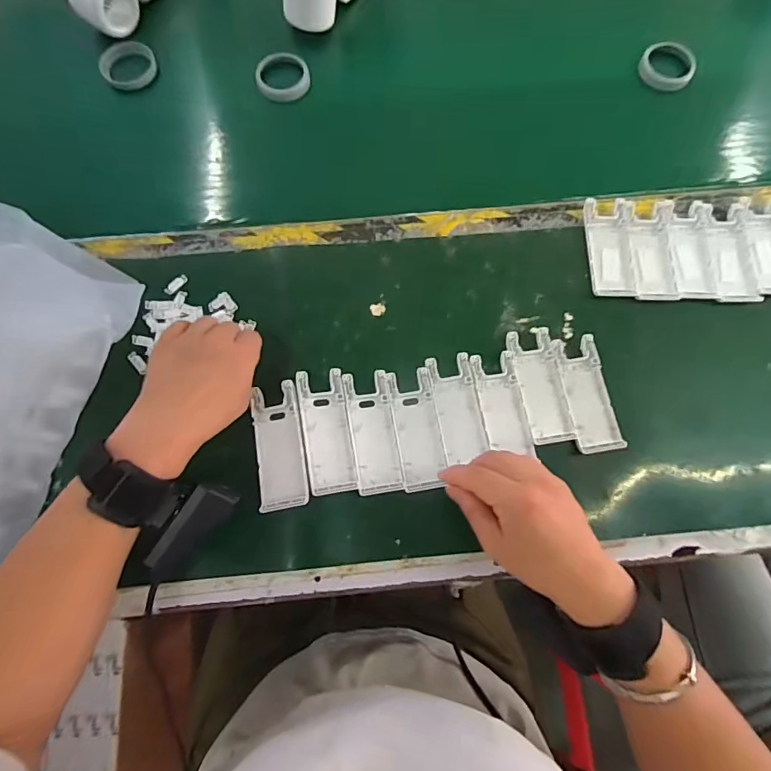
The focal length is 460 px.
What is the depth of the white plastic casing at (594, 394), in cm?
41.3
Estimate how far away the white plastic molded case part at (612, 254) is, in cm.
44.7
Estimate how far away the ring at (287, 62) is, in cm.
52.2
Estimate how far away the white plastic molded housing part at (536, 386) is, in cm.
41.6
